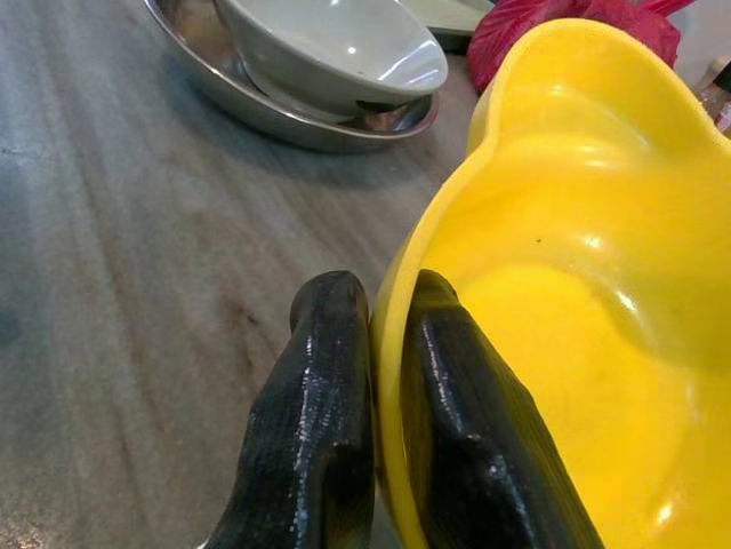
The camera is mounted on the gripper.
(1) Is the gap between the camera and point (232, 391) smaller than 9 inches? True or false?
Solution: true
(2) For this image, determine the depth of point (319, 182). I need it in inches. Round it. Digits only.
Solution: 9
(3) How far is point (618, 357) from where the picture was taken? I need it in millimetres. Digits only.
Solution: 152
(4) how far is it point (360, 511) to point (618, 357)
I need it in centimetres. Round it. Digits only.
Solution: 12
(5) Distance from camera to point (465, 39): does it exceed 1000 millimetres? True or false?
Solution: false
